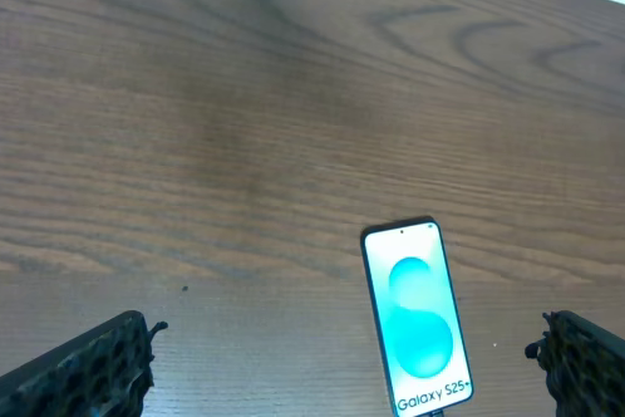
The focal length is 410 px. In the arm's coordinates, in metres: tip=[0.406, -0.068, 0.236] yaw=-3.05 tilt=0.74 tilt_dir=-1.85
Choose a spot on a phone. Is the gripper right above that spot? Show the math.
Phone: pixel (422, 346)
Spot straight below the gripper: (245, 299)
Error right in the picture ~ 0.147 m
Error up in the picture ~ -0.039 m
Picture right, in the arm's axes = (cos(yaw), sin(yaw)) = (cos(-3.05), sin(-3.05)) = (-0.996, -0.091)
Picture up, in the arm's axes = (-sin(yaw), cos(yaw)) = (0.091, -0.996)
Move = error right * picture right + error up * picture up = 0.147 * (-0.996, -0.091) + (-0.039) * (0.091, -0.996) = (-0.150, 0.025) m
Goal = tip + move = (0.406, -0.068) + (-0.150, 0.025) = (0.256, -0.043) m
Distance to move = sqrt((-0.150)**2 + 0.025**2) = 0.152 m
Lined up (within 0.02 m)? 0.152 >= 0.02, so no
